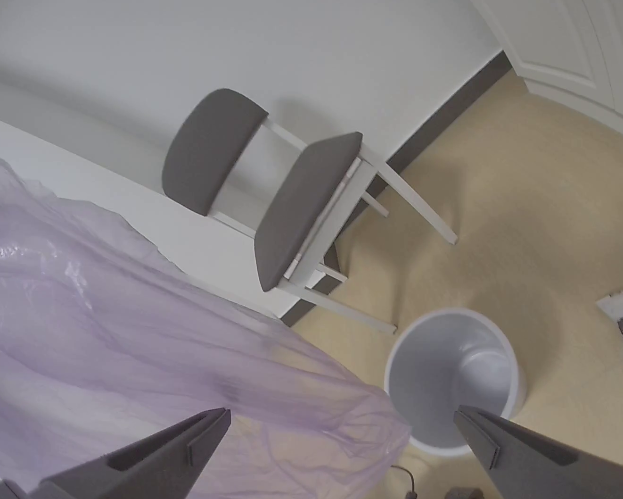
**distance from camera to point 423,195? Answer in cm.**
85.7

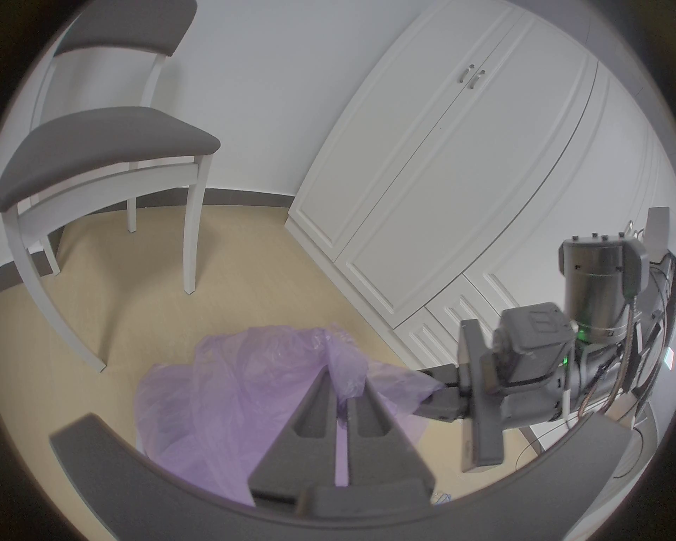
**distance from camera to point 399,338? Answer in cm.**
74.2

